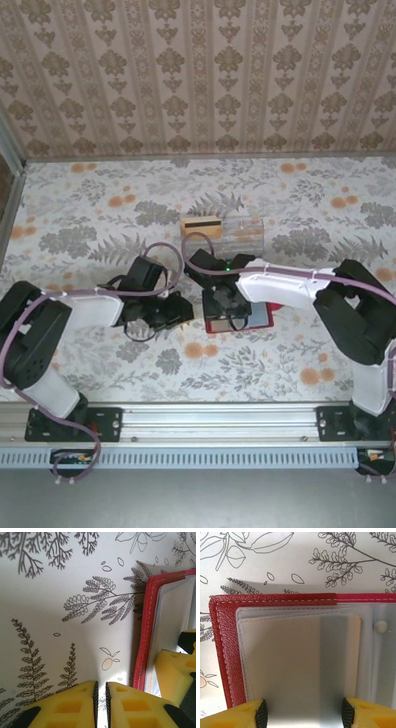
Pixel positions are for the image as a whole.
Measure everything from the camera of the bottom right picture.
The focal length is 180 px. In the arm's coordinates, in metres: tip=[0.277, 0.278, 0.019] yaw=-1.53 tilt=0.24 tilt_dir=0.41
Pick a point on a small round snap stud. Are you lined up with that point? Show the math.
Small round snap stud: pixel (380, 627)
Where the gripper would land: (305, 706)
Offset right in the picture ≈ 0.037 m
Offset up in the picture ≈ 0.043 m
Picture right, in the arm's axes = (cos(yaw), sin(yaw)) = (cos(-1.53), sin(-1.53)) = (0.041, -0.999)
Picture up, in the arm's axes = (-sin(yaw), cos(yaw)) = (0.999, 0.041)
Move = offset right × picture right + offset up × picture up = 0.037 × (0.041, -0.999) + 0.043 × (0.999, 0.041) = (0.044, -0.035) m
Goal = tip + move = (0.277, 0.278) + (0.044, -0.035) = (0.321, 0.243) m
Length of the move = √(0.044² + (-0.035)²) = 0.056 m
Lined up (within 0.02 m)? 0.056 ≥ 0.02, so no
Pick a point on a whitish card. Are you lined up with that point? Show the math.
Whitish card: pixel (292, 663)
Where the gripper would land: (305, 706)
Offset right in the picture ≈ -0.006 m
Offset up in the picture ≈ 0.025 m
Picture right, in the arm's axes = (cos(yaw), sin(yaw)) = (cos(-1.53), sin(-1.53)) = (0.041, -0.999)
Picture up, in the arm's axes = (-sin(yaw), cos(yaw)) = (0.999, 0.041)
Move = offset right × picture right + offset up × picture up = -0.006 × (0.041, -0.999) + 0.025 × (0.999, 0.041) = (0.025, 0.007) m
Goal = tip + move = (0.277, 0.278) + (0.025, 0.007) = (0.302, 0.285) m
Length of the move = √(0.025² + 0.007²) = 0.026 m
Lined up (within 0.02 m)? 0.026 ≥ 0.02, so no
